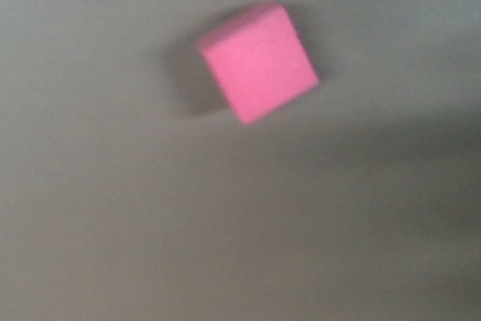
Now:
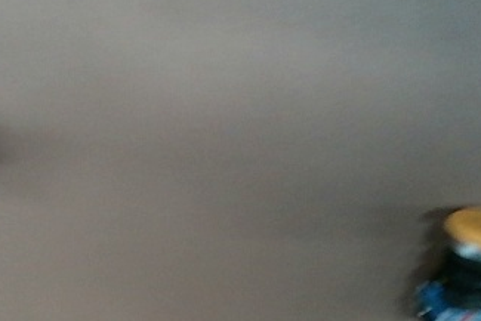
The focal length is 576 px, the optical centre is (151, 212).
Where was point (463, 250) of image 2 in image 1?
out of view
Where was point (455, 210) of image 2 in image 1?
out of view
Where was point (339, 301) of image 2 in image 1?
out of view
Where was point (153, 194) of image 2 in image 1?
[438, 80]
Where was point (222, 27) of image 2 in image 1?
out of view
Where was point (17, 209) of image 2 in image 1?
[345, 108]
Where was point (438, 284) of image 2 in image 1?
out of view
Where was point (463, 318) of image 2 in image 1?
out of view
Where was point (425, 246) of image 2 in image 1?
out of view
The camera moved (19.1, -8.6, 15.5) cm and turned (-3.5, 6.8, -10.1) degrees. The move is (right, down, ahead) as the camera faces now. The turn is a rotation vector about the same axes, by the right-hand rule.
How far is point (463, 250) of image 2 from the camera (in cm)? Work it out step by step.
Same point in image 1: out of view, so can't triangulate
Depth ≈ 31.1 cm
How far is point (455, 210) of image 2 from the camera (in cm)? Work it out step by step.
Same point in image 1: out of view, so can't triangulate
Depth ≈ 33.5 cm
